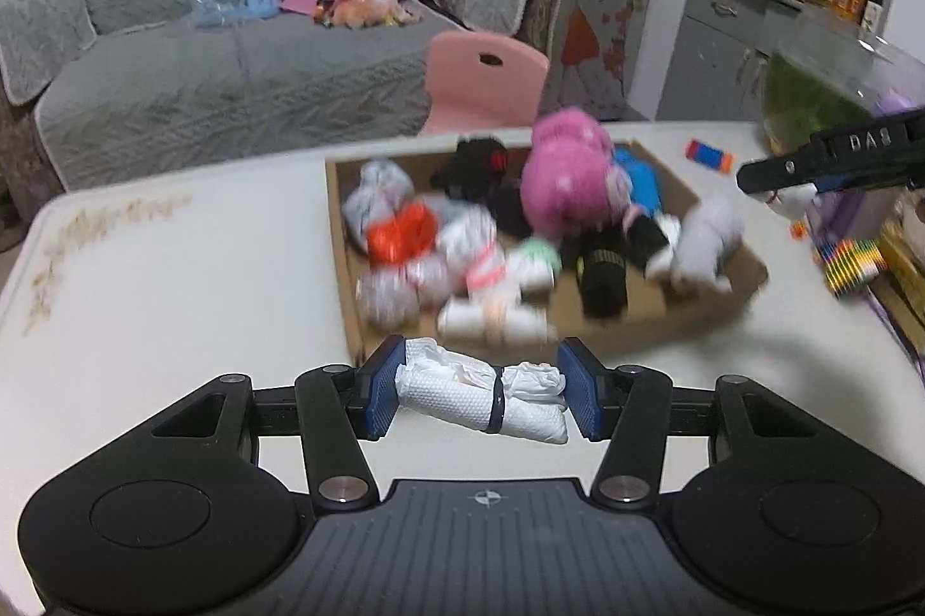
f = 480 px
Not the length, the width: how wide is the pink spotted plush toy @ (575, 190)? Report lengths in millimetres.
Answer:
My estimate is 73 millimetres.
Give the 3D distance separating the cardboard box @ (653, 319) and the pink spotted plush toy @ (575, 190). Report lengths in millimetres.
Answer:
Looks like 104 millimetres.
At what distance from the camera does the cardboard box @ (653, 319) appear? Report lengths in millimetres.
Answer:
About 297 millimetres.
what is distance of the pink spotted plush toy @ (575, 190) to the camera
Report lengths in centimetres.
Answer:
33.0 centimetres.
